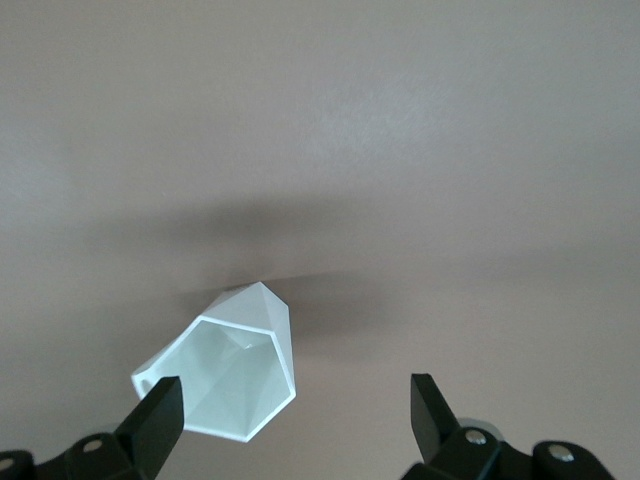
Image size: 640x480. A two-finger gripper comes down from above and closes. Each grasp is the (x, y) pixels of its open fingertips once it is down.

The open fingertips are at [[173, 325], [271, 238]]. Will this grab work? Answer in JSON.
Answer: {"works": false, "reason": "slips"}

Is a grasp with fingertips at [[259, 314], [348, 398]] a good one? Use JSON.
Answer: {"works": false, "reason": "finger_hits_object"}

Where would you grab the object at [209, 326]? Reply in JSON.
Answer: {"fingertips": [[188, 402], [291, 325]]}

